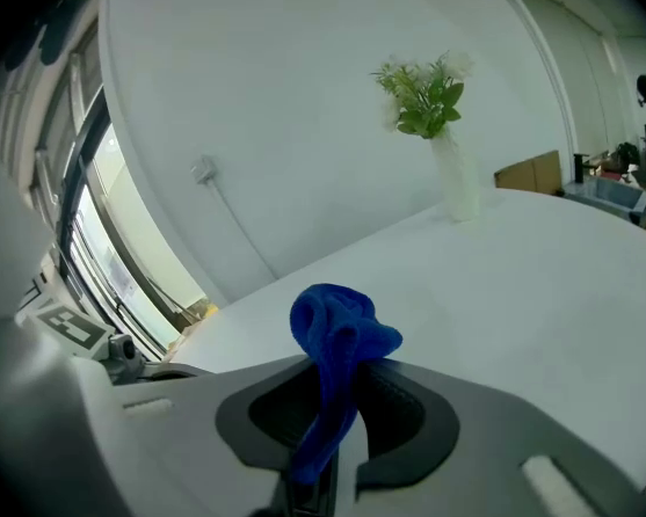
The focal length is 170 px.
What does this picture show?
A gripper holds a crumpled blue cloth near a white table that has a white vase of flowers on it.
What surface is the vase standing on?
It is standing on a plain white tabletop.
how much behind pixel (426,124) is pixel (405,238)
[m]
0.15m
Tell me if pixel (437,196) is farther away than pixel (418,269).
Yes
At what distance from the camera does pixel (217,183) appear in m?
0.61m
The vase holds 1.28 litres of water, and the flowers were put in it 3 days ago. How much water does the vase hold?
1.28 litres
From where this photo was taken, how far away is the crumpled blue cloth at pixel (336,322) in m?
0.09m
